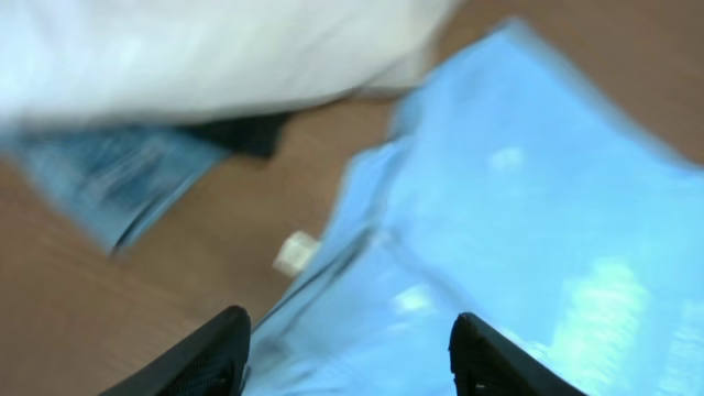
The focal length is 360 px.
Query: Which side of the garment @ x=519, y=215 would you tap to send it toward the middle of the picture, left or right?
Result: Right
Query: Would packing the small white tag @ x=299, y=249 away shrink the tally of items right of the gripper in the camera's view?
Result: No
